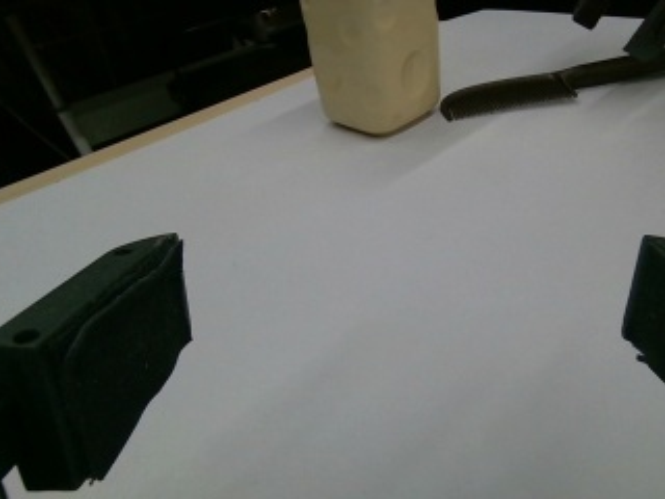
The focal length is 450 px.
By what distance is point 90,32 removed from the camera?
1561 mm

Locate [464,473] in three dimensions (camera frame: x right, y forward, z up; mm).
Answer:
(45, 149, -76)

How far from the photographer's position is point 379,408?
17.5 centimetres

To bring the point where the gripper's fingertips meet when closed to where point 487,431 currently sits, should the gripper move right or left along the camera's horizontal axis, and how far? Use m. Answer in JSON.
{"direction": "right", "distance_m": 0.036}

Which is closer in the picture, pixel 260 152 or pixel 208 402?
pixel 208 402

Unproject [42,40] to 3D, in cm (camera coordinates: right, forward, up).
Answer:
(-90.8, 150.2, 65.8)

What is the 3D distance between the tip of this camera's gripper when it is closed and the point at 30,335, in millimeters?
77

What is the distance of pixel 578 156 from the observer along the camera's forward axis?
0.953ft

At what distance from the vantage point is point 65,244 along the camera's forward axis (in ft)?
1.042

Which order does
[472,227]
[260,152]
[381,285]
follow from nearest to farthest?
[381,285] < [472,227] < [260,152]

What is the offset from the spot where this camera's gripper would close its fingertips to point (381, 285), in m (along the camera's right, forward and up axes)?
(0.005, 0.119, -0.016)

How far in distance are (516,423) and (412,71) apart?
266mm

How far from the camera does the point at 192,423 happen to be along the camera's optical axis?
0.187 m

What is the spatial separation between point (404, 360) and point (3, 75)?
1751mm

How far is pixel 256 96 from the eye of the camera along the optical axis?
0.526 m

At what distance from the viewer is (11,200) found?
0.388 m

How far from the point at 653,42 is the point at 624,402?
276 mm

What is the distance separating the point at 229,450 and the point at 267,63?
1.409 m

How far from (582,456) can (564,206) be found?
15.2 cm

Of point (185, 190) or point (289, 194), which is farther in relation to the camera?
point (185, 190)

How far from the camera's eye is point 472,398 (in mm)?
170

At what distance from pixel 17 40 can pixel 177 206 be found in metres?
1.436

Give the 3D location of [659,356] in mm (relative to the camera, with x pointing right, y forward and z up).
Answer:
(63, 81, -21)

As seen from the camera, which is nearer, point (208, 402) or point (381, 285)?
point (208, 402)

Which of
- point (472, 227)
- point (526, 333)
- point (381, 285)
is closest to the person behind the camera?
point (526, 333)

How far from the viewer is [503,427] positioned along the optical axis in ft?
0.520

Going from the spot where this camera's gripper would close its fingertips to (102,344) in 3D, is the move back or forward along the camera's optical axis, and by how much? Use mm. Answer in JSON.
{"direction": "back", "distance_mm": 41}
